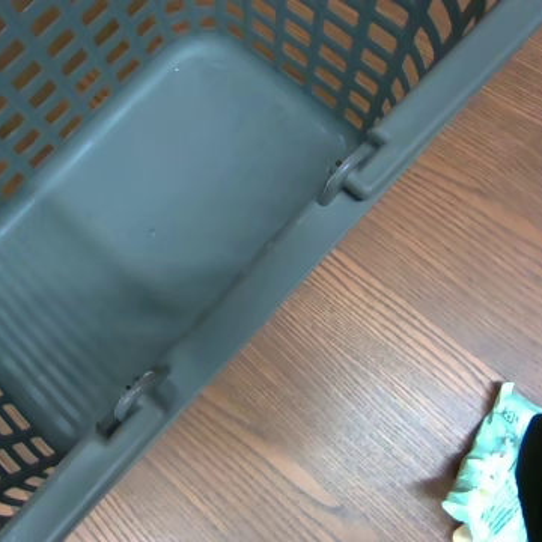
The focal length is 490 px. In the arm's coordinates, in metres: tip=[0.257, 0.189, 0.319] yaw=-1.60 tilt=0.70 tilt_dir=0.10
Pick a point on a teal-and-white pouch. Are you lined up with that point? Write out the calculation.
Teal-and-white pouch: pixel (487, 470)
Going straight down, the gripper lands at: (267, 405)
Error right in the image ≈ 0.162 m
Error up in the image ≈ -0.043 m
Image right, in the arm's axes = (cos(yaw), sin(yaw)) = (cos(-1.60), sin(-1.60)) = (-0.029, -1.000)
Image up, in the arm's axes = (-sin(yaw), cos(yaw)) = (1.000, -0.029)
Move = error right * image right + error up * image up = 0.162 * (-0.029, -1.000) + (-0.043) * (1.000, -0.029) = (-0.048, -0.161) m
New position = tip + move = (0.257, 0.189) + (-0.048, -0.161) = (0.209, 0.028) m
Length of the move = sqrt((-0.048)^2 + (-0.161)^2) = 0.168 m
Lined up (within 0.02 m)? 0.168 >= 0.02, so no
